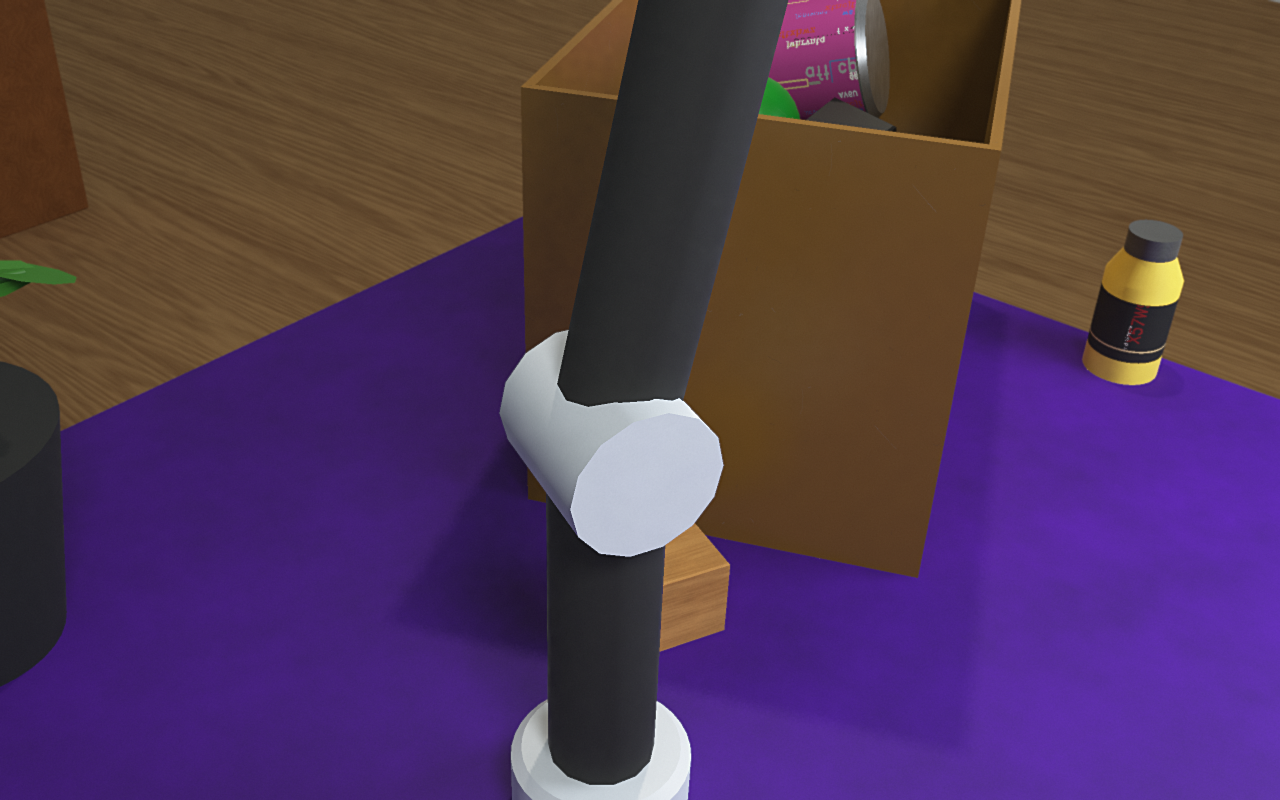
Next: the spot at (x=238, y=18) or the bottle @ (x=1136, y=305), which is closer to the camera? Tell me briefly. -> It's the bottle @ (x=1136, y=305).
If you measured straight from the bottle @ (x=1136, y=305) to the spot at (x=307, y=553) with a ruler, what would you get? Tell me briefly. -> My estimate is 19.1 in.
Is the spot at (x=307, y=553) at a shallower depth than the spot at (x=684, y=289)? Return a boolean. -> False
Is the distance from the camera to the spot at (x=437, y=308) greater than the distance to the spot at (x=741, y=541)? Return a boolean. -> True
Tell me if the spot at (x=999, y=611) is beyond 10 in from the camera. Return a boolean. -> True
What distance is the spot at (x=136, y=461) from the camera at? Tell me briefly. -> I'd say 27.3 in.
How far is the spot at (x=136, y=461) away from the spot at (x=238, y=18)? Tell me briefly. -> My estimate is 149.2 in.
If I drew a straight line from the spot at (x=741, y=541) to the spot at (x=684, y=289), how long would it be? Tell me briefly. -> Straight line: 11.7 in.
